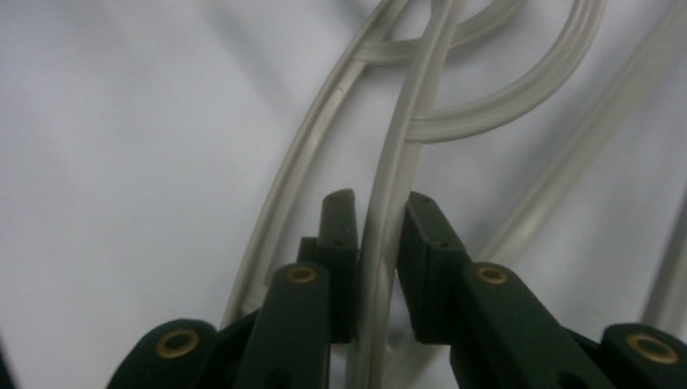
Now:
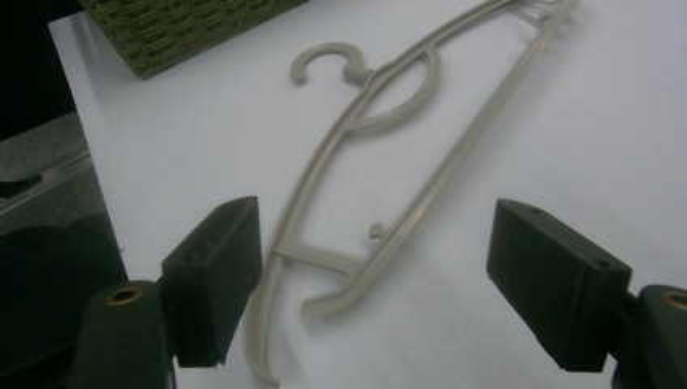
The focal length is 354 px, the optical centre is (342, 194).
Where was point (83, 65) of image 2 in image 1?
out of view
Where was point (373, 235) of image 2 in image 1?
hidden
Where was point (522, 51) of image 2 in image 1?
out of view
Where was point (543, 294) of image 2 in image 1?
on the gripper
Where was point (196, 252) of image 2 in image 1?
on the gripper
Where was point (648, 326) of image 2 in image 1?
on the gripper
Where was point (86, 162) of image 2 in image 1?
out of view
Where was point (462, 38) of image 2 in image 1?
out of view
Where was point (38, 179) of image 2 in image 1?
out of view
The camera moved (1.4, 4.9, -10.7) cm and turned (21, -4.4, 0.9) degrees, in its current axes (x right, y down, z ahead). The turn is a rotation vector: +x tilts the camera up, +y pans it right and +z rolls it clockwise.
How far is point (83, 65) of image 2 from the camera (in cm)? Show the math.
In image 1: out of view, so can't triangulate
Depth by eye ~ 38.4 cm
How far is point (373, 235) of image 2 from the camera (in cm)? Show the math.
In image 1: hidden, so can't triangulate
Depth by eye ~ 21.0 cm
